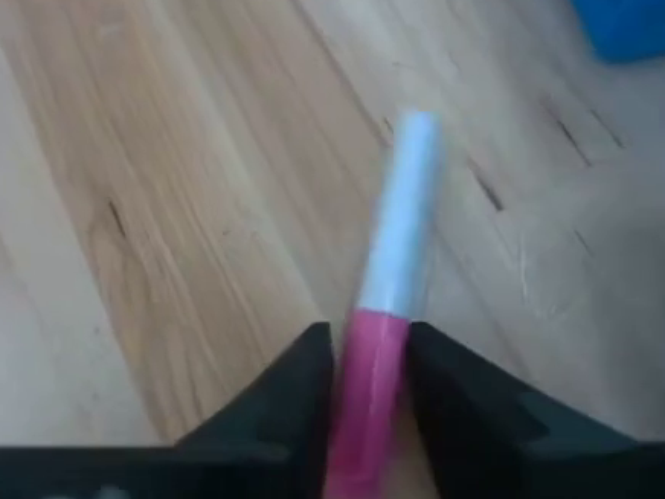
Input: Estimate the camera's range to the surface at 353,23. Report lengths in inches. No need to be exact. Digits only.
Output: 5
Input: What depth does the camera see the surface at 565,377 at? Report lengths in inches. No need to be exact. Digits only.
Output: 4
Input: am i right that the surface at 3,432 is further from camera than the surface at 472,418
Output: Yes.
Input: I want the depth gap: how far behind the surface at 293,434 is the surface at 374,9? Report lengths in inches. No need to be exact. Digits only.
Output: 2
